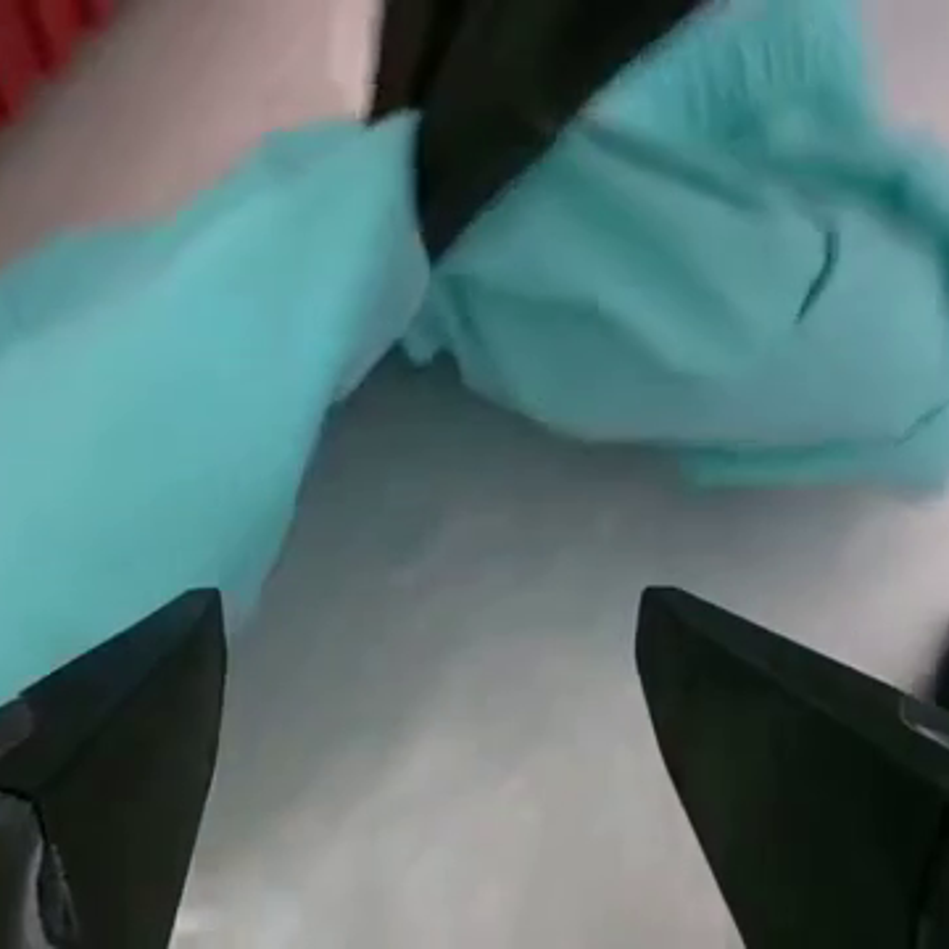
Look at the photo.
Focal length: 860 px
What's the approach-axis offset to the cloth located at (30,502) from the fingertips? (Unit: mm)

42 mm

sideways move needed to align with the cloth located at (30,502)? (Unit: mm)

66 mm left

